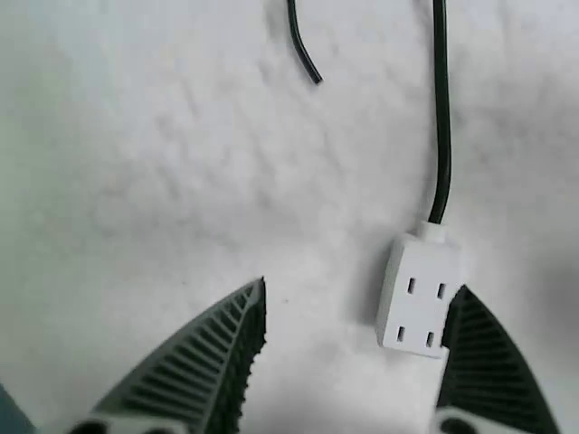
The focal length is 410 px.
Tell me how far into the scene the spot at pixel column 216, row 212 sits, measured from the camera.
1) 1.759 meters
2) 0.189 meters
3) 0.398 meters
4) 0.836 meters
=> 2
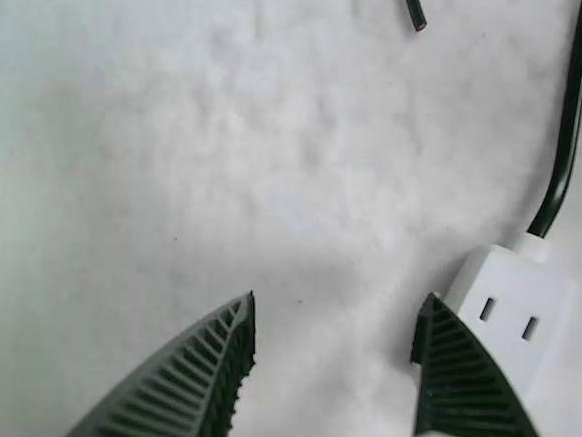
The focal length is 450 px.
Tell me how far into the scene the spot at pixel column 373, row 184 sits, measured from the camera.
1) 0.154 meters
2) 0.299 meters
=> 1
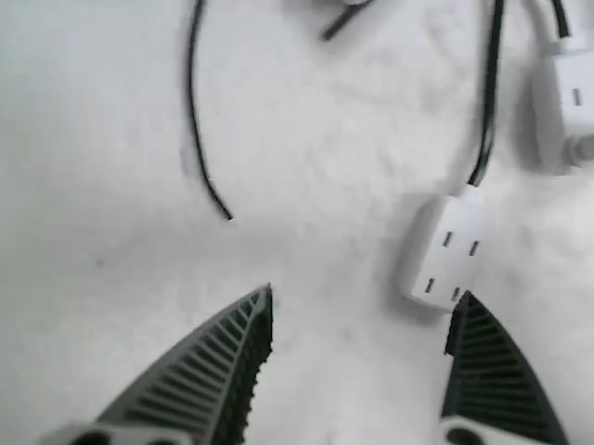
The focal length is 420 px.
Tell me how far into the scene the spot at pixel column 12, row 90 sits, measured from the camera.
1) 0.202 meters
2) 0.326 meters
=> 1
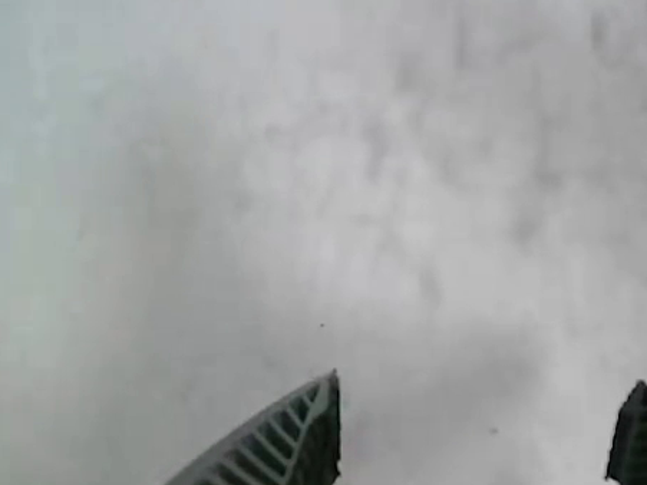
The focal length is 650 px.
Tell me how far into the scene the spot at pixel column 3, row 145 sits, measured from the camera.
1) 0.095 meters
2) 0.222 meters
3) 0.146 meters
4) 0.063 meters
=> 2
